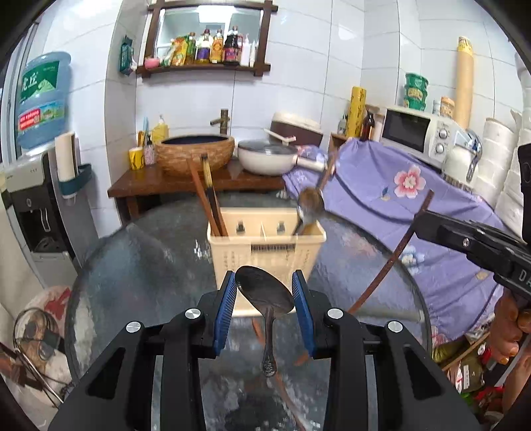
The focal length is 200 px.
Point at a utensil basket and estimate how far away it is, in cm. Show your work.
Position in the image: (259, 240)
Endpoints: (211, 249), (318, 250)
Size in pixels = √((318 - 211)² + (250 - 249)²) = 107 px
True size ≈ 13.2 cm
Distance from the camera = focal length · true size / size in pixels = 200 · 13.2 / 107 = 24.7 cm
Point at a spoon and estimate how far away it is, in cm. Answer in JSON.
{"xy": [268, 295], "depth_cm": 12.7}
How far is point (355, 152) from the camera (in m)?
1.043
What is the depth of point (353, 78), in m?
1.097
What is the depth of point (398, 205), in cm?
73.7
